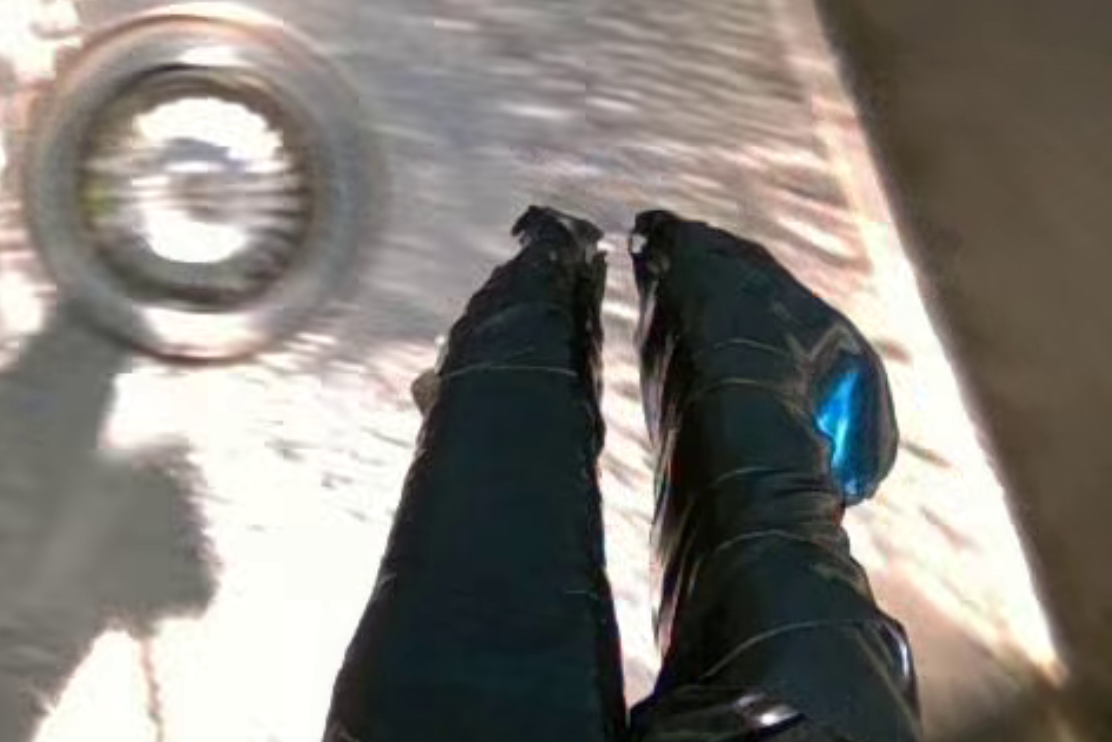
Operator: Depth to the drain located at <199, 171>, please. [mm] Just the number.
Robot: 503
Operator: gripper aperture needed for the drain located at <199, 171> (mm)? Just the number.
Robot: 110
